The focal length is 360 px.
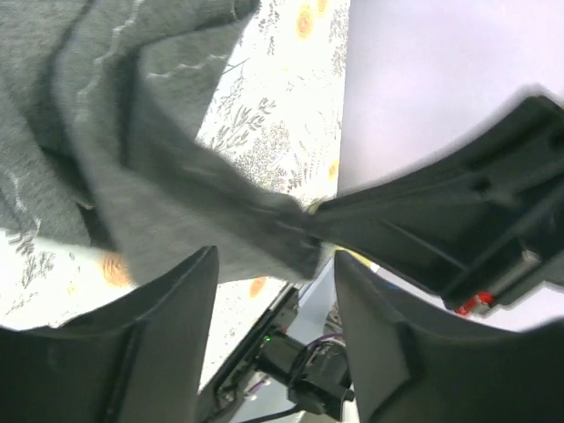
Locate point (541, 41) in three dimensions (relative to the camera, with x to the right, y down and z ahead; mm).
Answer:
(286, -188, 393)

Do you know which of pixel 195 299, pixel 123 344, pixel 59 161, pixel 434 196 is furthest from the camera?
pixel 59 161

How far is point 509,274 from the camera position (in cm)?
16.2

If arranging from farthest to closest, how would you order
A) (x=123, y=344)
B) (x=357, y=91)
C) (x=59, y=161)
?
(x=357, y=91) → (x=59, y=161) → (x=123, y=344)

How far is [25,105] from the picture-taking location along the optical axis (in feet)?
0.557

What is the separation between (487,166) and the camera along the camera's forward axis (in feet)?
0.522

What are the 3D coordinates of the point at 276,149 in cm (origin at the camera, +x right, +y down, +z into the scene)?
(-0.5, -6.8, 39.1)

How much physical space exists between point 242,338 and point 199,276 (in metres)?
0.384

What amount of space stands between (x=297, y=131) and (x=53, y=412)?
15.36 inches

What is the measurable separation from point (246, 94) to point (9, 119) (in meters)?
0.189

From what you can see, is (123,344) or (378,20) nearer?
(123,344)

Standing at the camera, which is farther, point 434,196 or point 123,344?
point 434,196

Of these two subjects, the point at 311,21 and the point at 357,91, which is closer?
the point at 311,21

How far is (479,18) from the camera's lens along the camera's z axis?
40.9 cm

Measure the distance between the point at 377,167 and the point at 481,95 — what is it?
0.184 meters

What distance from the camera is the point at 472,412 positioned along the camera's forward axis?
51 millimetres

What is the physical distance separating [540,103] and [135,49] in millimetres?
213

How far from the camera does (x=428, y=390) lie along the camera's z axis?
59 millimetres

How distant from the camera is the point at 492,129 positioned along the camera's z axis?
0.168 metres

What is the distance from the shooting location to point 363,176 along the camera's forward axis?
0.611 m

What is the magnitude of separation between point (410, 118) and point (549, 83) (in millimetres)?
162

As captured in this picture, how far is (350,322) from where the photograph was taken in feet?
0.382

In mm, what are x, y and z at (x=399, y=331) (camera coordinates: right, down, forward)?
(23, 24, 71)
